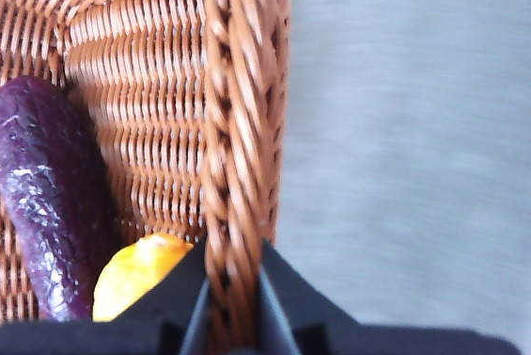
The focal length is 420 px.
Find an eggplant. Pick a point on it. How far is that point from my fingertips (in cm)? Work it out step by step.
Where the fingertips would meet: at (237, 240), depth ≈ 13.4 cm
Eggplant: at (48, 188), depth ≈ 18.6 cm
Forward = object depth - fingertip depth = 18.6 - 13.4 = 5.2 cm
Right of the fingertips ≈ -8.2 cm
Down from the fingertips ≈ -1.3 cm
Total distance = √(forward² + right² + down²) = √(5.2² + (-8.2)² + (-1.3)²) = 9.8 cm
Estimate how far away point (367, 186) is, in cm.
27.4
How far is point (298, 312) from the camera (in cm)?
8.3
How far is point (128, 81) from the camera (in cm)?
20.6
